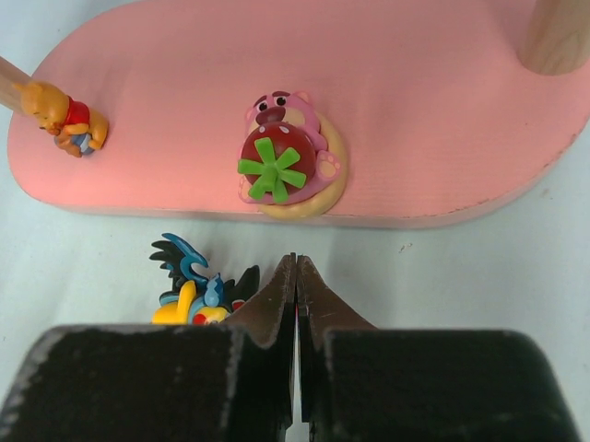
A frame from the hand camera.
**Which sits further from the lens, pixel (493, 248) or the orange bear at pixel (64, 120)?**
the orange bear at pixel (64, 120)

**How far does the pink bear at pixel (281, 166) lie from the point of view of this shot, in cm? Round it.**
14 cm

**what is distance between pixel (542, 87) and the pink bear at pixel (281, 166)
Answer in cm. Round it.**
13 cm

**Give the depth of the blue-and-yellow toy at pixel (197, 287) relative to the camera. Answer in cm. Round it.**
19 cm

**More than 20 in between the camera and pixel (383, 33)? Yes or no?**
no

